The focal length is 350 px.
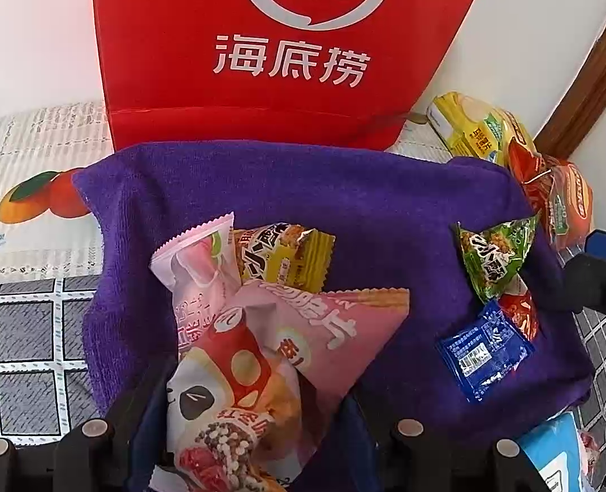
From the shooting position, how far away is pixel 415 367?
0.193 m

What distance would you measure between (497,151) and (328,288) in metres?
0.250

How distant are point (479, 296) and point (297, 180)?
0.154 metres

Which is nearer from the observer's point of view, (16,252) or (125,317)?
(125,317)

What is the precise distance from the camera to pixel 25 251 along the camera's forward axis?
163 millimetres

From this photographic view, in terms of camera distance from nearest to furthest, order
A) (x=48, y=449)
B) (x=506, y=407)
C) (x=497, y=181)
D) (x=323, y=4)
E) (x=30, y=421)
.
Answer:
(x=48, y=449) → (x=30, y=421) → (x=323, y=4) → (x=506, y=407) → (x=497, y=181)

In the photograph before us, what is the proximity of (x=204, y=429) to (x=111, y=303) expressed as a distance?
0.083 m

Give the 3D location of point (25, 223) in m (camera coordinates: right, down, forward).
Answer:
(-0.179, -0.019, 0.173)

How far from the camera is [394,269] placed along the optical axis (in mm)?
229

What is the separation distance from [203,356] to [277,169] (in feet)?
0.489

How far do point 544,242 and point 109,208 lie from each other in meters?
0.338

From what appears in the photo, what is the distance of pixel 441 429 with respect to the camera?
17.6 cm

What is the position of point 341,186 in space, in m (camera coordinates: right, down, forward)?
(0.027, -0.041, 0.239)

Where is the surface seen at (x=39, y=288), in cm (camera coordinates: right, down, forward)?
(-14.6, 2.2, 15.2)

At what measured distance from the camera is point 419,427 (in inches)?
2.99

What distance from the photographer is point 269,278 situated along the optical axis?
149 mm

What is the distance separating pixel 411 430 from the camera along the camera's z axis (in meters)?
0.075

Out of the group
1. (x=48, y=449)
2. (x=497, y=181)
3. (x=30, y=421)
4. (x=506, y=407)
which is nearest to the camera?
(x=48, y=449)

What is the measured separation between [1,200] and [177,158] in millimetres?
138

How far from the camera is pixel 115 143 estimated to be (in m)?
0.200

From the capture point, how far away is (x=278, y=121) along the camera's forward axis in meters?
0.226

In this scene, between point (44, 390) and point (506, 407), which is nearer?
point (44, 390)

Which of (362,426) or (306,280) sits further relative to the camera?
(306,280)
